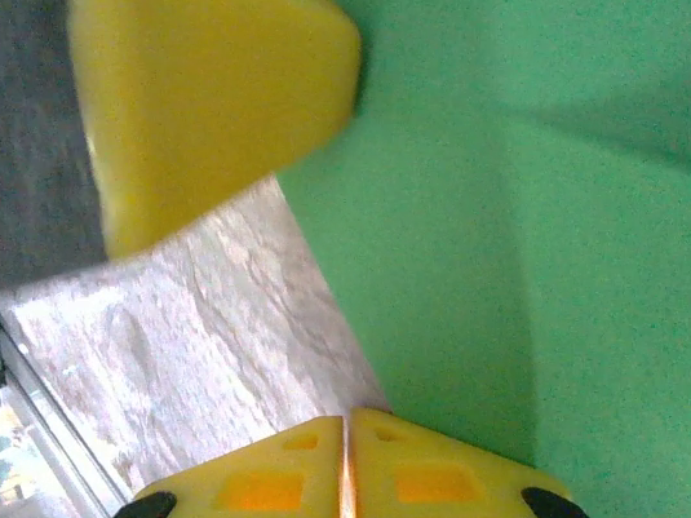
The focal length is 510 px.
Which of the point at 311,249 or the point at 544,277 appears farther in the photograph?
the point at 311,249

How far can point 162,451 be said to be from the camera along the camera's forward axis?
16.2 centimetres

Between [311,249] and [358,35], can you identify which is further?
[311,249]

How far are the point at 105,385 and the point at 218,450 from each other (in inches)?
2.76

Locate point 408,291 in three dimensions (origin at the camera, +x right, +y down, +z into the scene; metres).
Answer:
(0.010, 0.005, 0.078)

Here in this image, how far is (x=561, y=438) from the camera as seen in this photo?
2.68 inches

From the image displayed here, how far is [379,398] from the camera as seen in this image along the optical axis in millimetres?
89

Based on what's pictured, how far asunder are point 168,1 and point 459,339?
5.7cm

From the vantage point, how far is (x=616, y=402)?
0.062 meters

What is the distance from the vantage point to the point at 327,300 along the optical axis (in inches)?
3.60

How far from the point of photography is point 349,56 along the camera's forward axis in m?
0.068

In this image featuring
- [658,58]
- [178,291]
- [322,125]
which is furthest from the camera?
[178,291]

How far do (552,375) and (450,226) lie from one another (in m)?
0.024

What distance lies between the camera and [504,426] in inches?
2.90

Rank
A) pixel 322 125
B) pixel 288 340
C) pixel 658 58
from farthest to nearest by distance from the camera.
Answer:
pixel 288 340 > pixel 322 125 > pixel 658 58

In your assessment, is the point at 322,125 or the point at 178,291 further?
the point at 178,291

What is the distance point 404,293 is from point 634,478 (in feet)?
0.125

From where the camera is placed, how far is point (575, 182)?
0.058 m

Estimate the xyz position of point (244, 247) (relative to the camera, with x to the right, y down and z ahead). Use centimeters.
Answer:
(-2.1, -0.2, 10.3)

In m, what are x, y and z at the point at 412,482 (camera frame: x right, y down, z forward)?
(0.010, 0.032, 0.072)

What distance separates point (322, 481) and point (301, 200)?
0.045 metres

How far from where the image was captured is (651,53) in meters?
0.050
